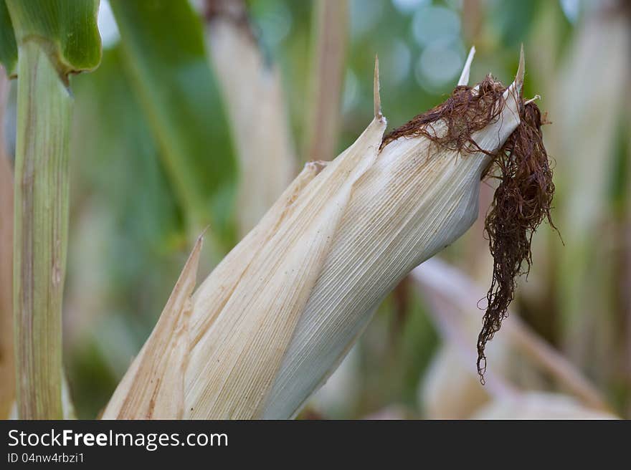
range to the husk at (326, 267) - 13.8 inches
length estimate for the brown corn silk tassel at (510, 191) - 4.5 inches
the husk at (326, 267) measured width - 2.1 inches
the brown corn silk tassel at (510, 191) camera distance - 14.8 inches
